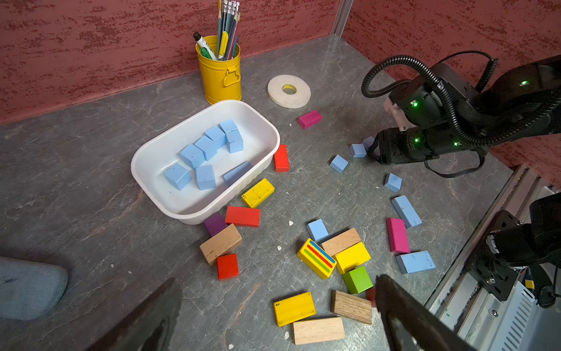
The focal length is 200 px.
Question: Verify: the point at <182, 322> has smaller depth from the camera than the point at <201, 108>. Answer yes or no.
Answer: yes

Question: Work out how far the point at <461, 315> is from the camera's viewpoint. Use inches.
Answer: 13.3 in

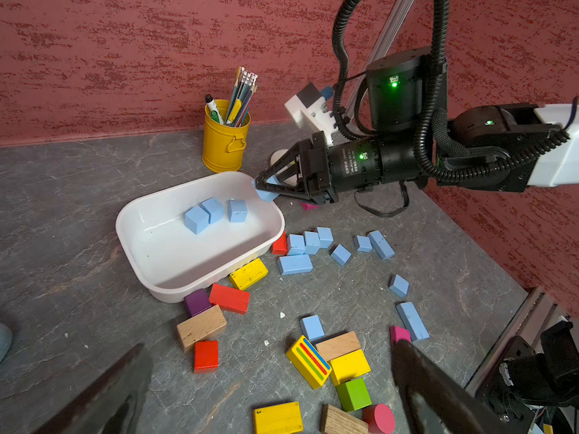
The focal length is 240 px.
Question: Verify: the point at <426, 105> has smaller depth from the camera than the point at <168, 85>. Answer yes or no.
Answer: yes

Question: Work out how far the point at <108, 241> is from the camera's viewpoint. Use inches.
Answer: 14.6 in

